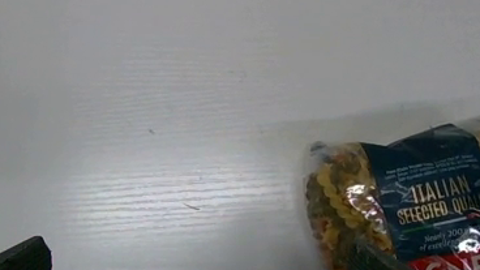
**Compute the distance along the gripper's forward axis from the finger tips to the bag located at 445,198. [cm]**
about 8.4 cm

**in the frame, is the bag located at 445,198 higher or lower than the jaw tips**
higher

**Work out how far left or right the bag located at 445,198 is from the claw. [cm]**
right: 12.6 cm

